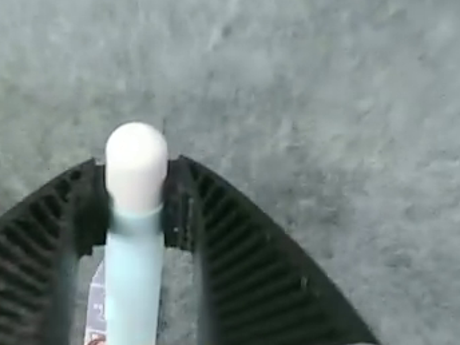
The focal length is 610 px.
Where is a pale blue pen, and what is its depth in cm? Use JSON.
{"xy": [130, 280], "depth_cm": 13.7}
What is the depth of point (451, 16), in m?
0.171
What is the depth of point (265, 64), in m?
0.180
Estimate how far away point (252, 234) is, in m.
0.110
